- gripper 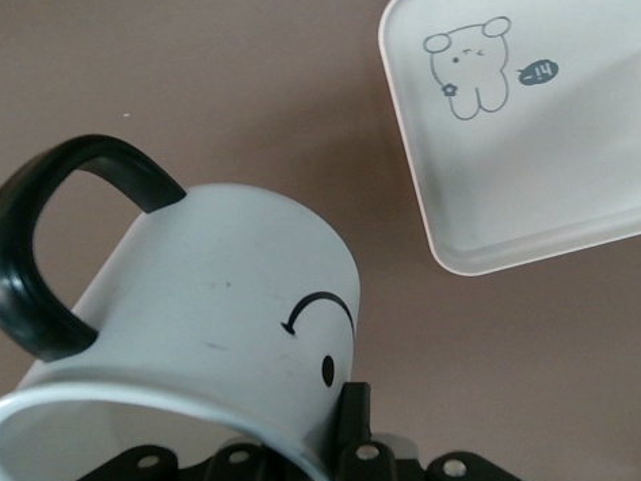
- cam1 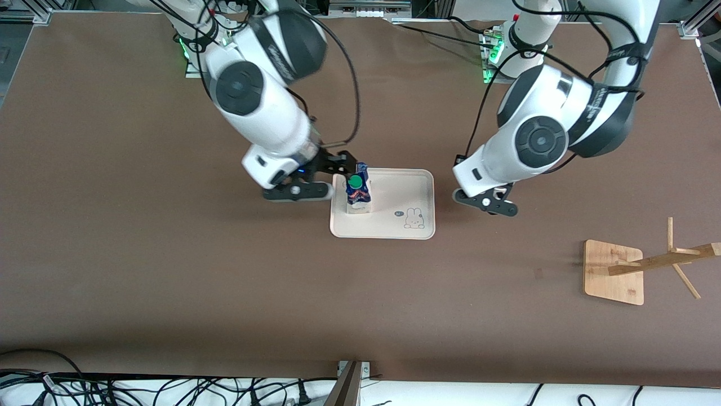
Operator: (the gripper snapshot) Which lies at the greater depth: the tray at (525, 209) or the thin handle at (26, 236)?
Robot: tray
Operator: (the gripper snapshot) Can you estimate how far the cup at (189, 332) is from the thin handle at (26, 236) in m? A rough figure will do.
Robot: 0.04
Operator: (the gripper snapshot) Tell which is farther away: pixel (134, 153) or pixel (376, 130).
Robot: pixel (376, 130)
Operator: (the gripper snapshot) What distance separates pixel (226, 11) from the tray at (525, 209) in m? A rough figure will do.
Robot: 0.26
